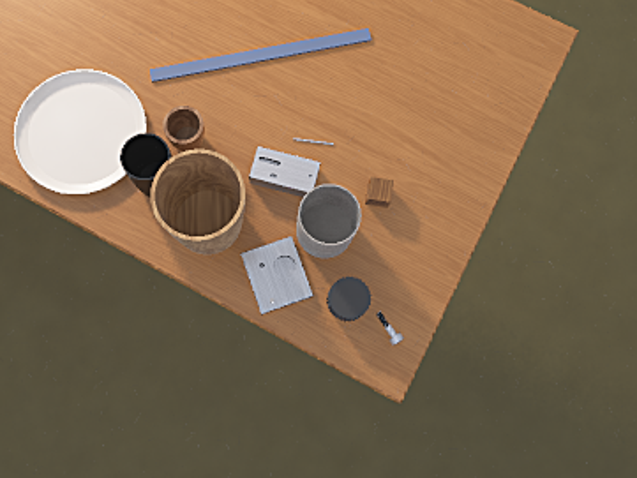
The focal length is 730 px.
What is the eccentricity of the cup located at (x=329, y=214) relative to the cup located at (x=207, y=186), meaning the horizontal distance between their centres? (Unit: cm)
approx. 13.4 centimetres
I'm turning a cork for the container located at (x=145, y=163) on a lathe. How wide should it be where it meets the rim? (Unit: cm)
approx. 4.8 centimetres
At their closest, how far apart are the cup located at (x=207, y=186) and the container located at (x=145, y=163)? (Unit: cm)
approx. 0.6 centimetres
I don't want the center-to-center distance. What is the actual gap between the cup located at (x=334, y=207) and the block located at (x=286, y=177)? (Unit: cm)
approx. 0.7 centimetres
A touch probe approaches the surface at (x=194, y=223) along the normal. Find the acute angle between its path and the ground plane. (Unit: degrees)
approx. 90°
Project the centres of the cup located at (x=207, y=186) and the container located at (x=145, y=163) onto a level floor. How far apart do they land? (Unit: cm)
approx. 7.8 centimetres
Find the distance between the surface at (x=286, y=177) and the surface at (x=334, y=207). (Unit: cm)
approx. 6.6 centimetres
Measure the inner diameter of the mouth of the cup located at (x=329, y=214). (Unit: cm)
approx. 6.2 centimetres
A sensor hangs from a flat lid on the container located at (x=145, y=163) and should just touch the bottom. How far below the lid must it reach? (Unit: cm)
approx. 8.8 centimetres
